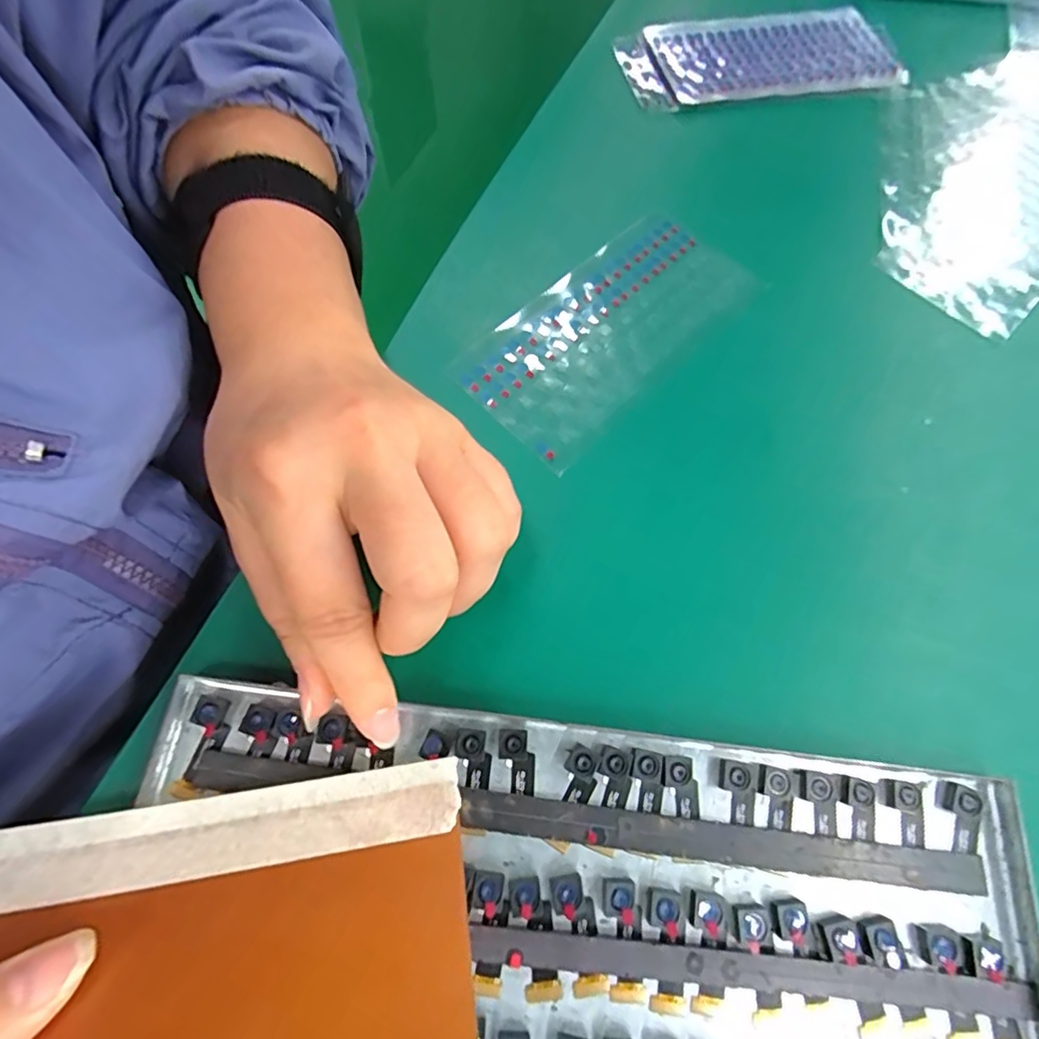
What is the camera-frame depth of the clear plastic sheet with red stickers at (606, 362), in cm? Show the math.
Edge pixels: (501, 425), (696, 239)
Actual span across the line of sight ~ 11.2 cm
Span in pixels = sqrt((696 - 501)**2 + (425 - 239)**2) = 269 px
Focal length ~ 550 px
Distance = focal length * actual span / span in pixels = 550 * 11.2 / 269 = 22.9 cm
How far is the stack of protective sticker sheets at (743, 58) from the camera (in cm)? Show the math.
Edge pixels: (623, 74), (891, 47)
Actual span across the line of sight ~ 14.6 cm
Span in pixels = sqrt((891 - 623)**2 + (74 - 47)**2) = 269 px
Distance = focal length * actual span / span in pixels = 550 * 14.6 / 269 = 29.9 cm
